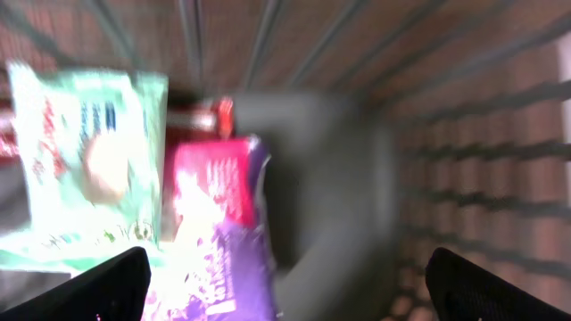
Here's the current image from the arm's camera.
For the spot at (118, 21) and the spot at (338, 31), which is farther from the camera? Reply in plain English.
=> I think the spot at (338, 31).
What is the distance between the camera and the spot at (397, 104), in centimeters? Reply in plain English.
=> About 26.6 centimetres.
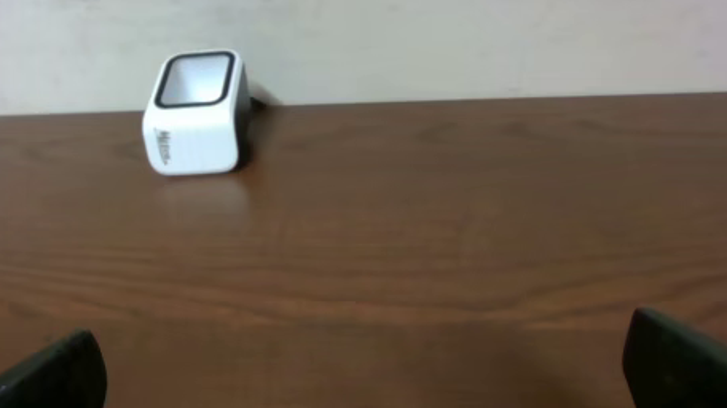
For the spot at (155, 219) and the spot at (110, 303), which is farther from the camera? Reply in plain English.
=> I think the spot at (155, 219).
What is the distance between the camera and the spot at (80, 359), in centimeters? Reply in plain English.
=> About 8.9 centimetres.
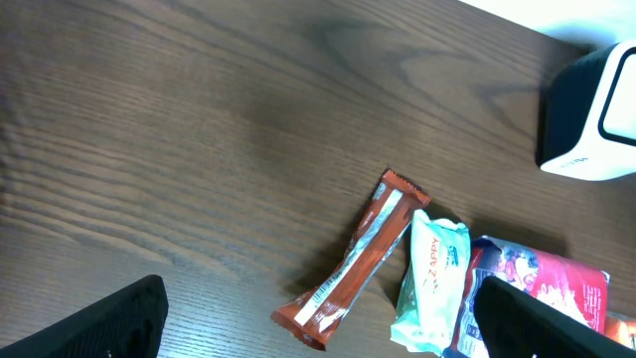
For the spot at (509, 102) and the spot at (396, 263), which is farther from the camera? Reply in plain English.
=> I think the spot at (509, 102).
What is the distance between the camera and the spot at (23, 201), in centimeters? Reply in plain English.
=> About 26.0 centimetres.
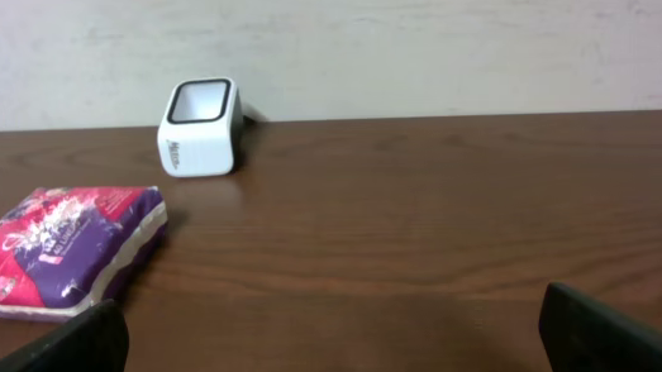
For the spot at (410, 295) and the spot at (206, 17), which is farther from the camera? Reply in plain English.
=> I think the spot at (206, 17).
What is the distance between the camera and the spot at (70, 24), in centimeters? Reply in plain English.
=> About 57.6 centimetres.
